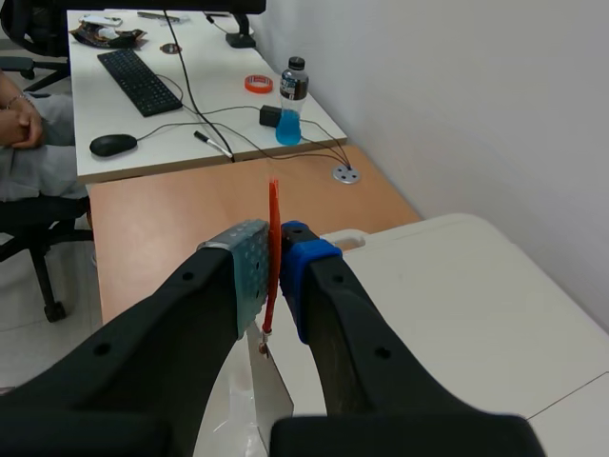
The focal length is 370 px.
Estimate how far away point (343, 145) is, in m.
1.08
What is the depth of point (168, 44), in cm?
135.0
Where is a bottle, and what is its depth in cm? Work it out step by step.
Position in the image: (295, 78)
Opposite edges: (286, 145), (298, 57)
Apparent span = √((298 − 286)² + (145 − 57)²) = 89 px
Actual span ≈ 22.8 cm
Depth = focal length × actual span / apparent span = 370 × 22.8 / 89 = 94.8 cm
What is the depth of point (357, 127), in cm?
105.2
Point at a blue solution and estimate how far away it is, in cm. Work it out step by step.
Position in the image: (288, 129)
Opposite edges: (288, 109), (288, 145)
Apparent span = 145 − 109 = 36 px
Actual span ≈ 9.3 cm
Depth = focal length × actual span / apparent span = 370 × 9.3 / 36 = 95.6 cm
